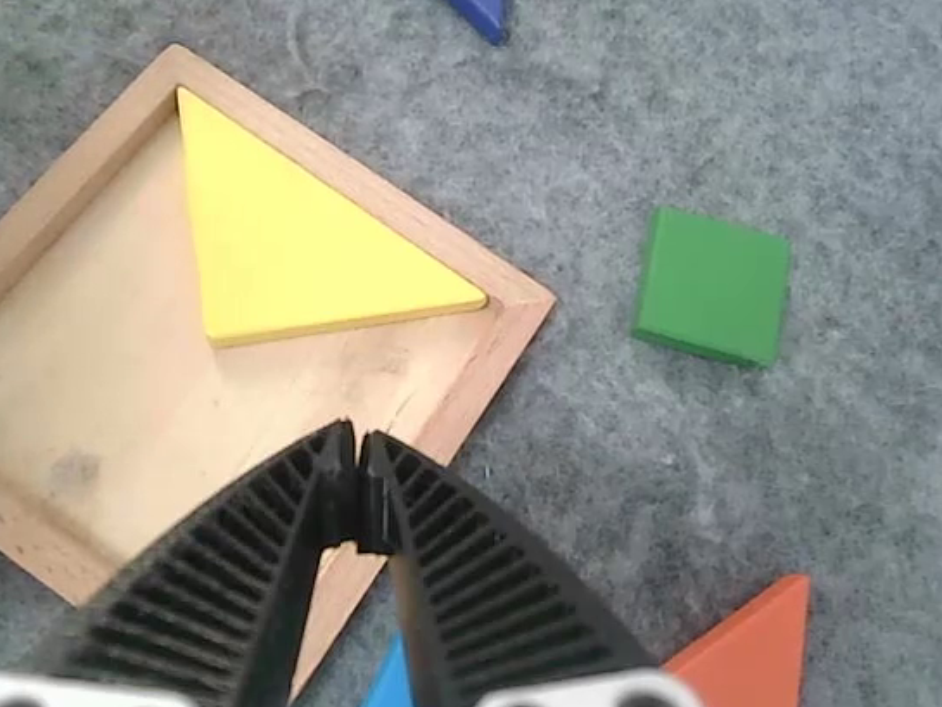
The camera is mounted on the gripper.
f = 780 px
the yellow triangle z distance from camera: 0.193 m.
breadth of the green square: 0.038 m.
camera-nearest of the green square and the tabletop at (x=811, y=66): The green square.
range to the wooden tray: 0.188 m.
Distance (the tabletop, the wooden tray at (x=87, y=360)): 0.221 m.
